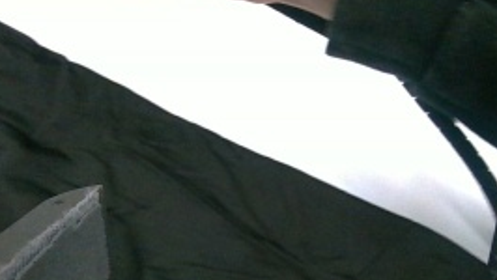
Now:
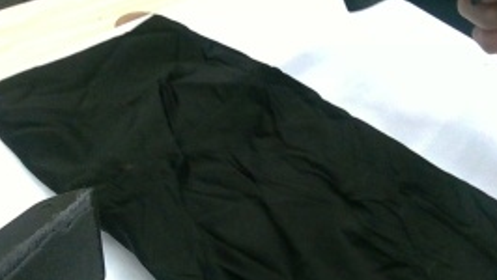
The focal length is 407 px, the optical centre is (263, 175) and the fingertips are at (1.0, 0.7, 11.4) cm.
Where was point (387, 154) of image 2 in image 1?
[108, 100]
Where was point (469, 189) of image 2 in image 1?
[200, 131]
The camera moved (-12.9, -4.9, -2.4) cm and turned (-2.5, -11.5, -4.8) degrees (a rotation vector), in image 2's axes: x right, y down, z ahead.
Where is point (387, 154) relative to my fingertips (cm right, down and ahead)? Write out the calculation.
Match in image 1: (108, 100)
Lens distortion: small
With the camera's turn undone = (108, 100) rotated by (2.5, 11.5, 4.8) degrees = (202, 77)
Shift in x = 202 - 387 = -185 px
Pixels from centre = 202 - 263 = -61 px
Depth = (focal length * move right - pixels from centre * move ahead) / shift = (407 * (-12.9) - (-61) * (-2.4)) / (-185) = (-5250.3 - 146.4) / (-185) = -5396.7 / (-185) = 29.2 cm
Right of the camera = (x - centre x) * depth / focal length = (387 - 263) * 29.2 / 407 = 8.9 cm
Down from the camera = (y - centre y) * depth / focal length = (154 - 175) * 29.2 / 407 = -1.5 cm
Offset = (right, down, depth) - fingertips = (8.9, -1.5, 29.2) - (1.0, 0.7, 11.4) = (7.9, -2.2, 17.8) cm
Between the fingers? no
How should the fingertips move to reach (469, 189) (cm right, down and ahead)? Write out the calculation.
Match in image 1: (200, 131)
Lens distortion: small
With the camera's turn undone = (200, 131) rotated by (2.5, 11.5, 4.8) degrees = (287, 112)
Shift in x = 287 - 469 = -182 px
Pixels from centre = 287 - 263 = 24 px
Depth = (focal length * move right - pixels from centre * move ahead) / shift = (407 * (-12.9) - 24 * (-2.4)) / (-182) = (-5250.3 - (-57.6)) / (-182) = -5192.7 / (-182) = 28.5 cm
Right of the camera = (x - centre x) * depth / focal length = (469 - 263) * 28.5 / 407 = 14.4 cm
Down from the camera = (y - centre y) * depth / focal length = (189 - 175) * 28.5 / 407 = 1.0 cm
Offset = (right, down, depth) - fingertips = (14.4, 1.0, 28.5) - (1.0, 0.7, 11.4) = (13.4, 0.3, 17.1) cm
Between the fingers? no
